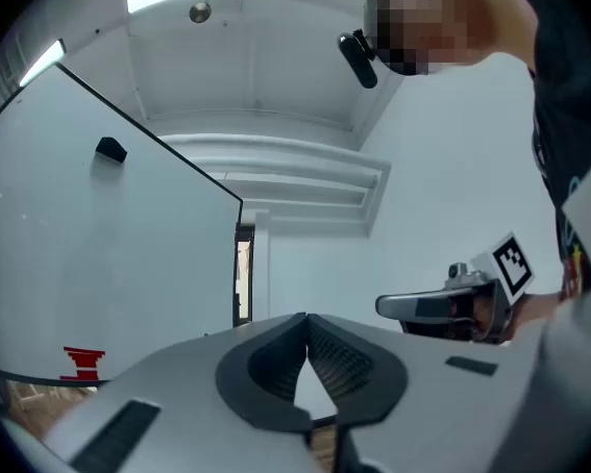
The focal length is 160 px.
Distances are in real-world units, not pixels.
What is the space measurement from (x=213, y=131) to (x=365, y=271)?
7.303 ft

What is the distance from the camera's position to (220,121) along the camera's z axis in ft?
5.304

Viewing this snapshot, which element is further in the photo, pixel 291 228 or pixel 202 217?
pixel 291 228

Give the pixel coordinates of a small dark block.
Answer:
(112, 150)

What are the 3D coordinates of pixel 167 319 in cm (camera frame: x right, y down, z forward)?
(-47.9, 30.6, 45.8)

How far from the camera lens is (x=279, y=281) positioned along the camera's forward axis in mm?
1162

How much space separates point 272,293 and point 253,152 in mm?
1051

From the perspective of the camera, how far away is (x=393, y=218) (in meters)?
1.095

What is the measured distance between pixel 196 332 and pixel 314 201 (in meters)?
1.314

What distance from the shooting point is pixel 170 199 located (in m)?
0.561

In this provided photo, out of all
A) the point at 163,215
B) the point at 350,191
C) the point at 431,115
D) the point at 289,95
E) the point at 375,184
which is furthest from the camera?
the point at 289,95

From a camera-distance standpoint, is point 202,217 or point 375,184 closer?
point 202,217

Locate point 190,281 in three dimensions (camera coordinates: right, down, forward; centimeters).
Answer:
(-44.5, 19.0, 58.9)

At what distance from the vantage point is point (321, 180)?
138.0 centimetres

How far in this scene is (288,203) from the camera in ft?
4.624

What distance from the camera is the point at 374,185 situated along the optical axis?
1284 mm

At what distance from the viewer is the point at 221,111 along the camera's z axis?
65.76 inches

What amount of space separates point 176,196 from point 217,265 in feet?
1.215
